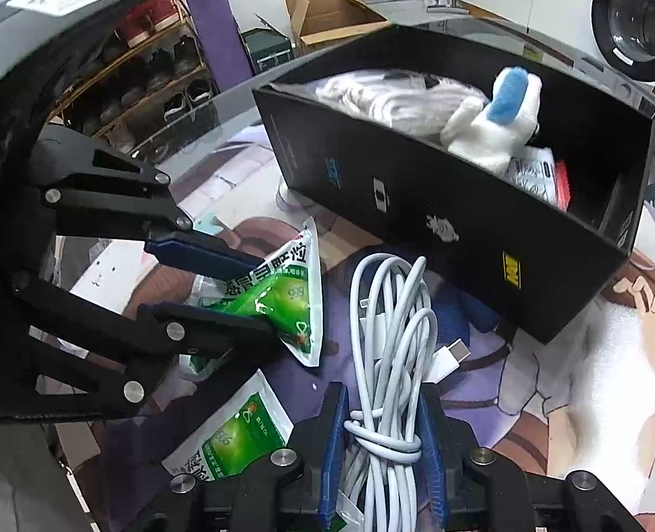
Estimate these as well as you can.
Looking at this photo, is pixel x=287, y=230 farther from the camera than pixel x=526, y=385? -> yes
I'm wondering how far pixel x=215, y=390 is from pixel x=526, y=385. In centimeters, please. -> It comes to 13.6cm.
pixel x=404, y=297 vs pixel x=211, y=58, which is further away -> Pixel x=211, y=58 sits farther back.
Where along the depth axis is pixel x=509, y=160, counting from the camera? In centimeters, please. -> Around 13.4cm.
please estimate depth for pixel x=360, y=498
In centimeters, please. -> I'd say 9.6cm.
